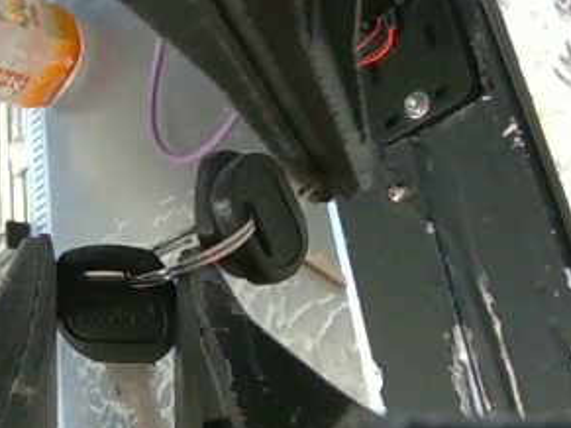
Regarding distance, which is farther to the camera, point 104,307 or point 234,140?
point 234,140

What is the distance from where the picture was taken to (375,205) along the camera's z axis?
49.8 cm

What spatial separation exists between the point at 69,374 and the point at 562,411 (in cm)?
43.4

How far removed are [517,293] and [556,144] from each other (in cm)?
7.3

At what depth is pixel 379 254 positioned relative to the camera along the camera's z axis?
492mm

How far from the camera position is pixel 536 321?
424mm

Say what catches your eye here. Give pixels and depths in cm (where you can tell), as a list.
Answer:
- ring (216, 252)
- key (114, 301): 13.9 cm

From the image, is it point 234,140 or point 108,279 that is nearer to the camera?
point 108,279

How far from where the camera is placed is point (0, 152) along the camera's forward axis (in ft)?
2.953

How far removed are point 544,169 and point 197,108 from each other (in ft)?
0.932

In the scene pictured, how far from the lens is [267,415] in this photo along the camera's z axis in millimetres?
76

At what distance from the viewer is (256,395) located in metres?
0.081

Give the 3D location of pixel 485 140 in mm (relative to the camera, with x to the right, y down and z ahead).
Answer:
(99, -39, 457)

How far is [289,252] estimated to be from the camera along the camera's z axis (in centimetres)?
16.3

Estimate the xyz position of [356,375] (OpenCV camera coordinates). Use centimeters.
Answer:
(3.6, 8.9, 49.4)

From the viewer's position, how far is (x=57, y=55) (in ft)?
2.498

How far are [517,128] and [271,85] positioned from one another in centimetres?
30.6
